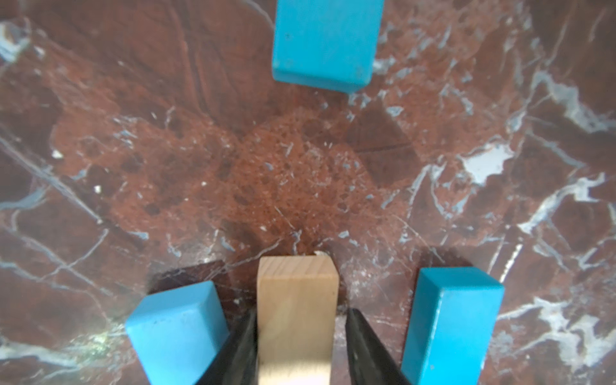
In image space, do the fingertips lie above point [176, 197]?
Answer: no
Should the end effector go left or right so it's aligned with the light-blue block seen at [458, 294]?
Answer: right
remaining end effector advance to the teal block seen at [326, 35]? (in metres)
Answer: approx. 0.010 metres
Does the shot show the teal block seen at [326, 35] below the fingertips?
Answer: no
